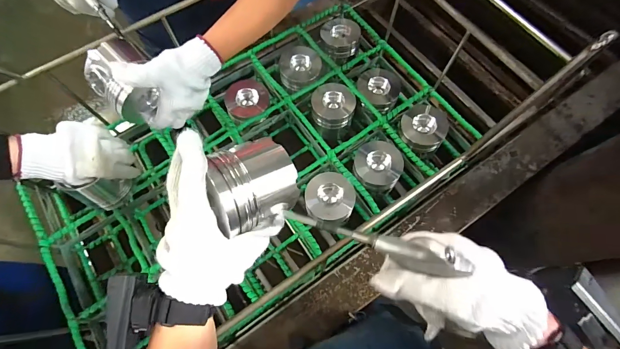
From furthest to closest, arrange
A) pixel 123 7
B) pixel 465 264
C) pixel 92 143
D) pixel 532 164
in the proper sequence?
pixel 532 164, pixel 123 7, pixel 92 143, pixel 465 264

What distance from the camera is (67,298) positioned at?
52.4 centimetres

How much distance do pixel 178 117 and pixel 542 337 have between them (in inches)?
20.61

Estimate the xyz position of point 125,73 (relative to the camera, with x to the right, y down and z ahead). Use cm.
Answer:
(-25.4, -13.9, 42.6)

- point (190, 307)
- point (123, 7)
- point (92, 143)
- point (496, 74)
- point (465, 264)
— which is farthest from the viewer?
point (496, 74)

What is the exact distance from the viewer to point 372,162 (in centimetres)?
61.2

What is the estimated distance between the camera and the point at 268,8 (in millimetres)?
481

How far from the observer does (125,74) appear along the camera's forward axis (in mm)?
426

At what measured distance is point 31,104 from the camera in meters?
1.463

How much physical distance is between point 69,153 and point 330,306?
48.8 centimetres

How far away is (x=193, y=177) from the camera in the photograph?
0.288 metres

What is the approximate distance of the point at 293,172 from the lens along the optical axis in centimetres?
33.7

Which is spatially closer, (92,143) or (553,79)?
(553,79)

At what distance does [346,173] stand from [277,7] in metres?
0.305

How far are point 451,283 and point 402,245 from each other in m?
0.051

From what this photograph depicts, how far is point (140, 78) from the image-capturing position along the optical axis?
0.432 m

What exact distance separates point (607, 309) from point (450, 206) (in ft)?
1.198

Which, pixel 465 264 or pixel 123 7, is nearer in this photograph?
pixel 465 264

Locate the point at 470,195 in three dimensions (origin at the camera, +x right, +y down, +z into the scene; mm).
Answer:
(322, 42, 620)

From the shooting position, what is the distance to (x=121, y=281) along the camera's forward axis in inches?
11.88

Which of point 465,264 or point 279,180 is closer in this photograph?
point 465,264

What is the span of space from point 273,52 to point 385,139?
34.7 centimetres

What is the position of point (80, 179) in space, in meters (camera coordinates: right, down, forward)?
(-0.349, 0.007, 0.470)
